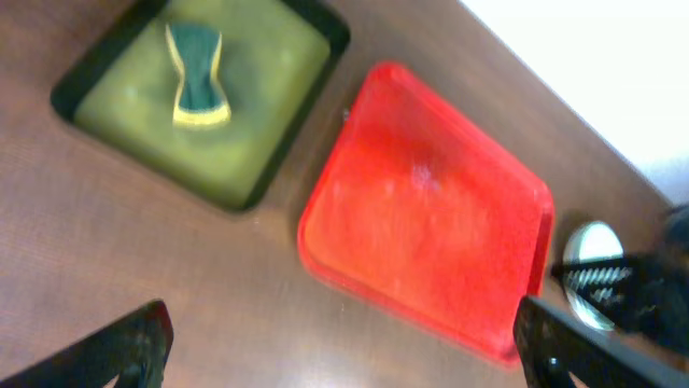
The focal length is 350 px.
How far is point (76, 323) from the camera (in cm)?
29.0
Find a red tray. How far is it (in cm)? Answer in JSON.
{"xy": [426, 222], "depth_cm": 48.3}
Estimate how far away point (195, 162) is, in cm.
35.0
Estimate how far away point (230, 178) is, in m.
0.36
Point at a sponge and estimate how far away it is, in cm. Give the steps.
Location: (195, 42)
Opposite edges: (194, 25), (202, 128)
Size in pixels = √((202 - 194)² + (128 - 25)²) = 103 px
True size ≈ 10.2 cm
Depth = focal length × true size / size in pixels = 350 × 10.2 / 103 = 34.7 cm
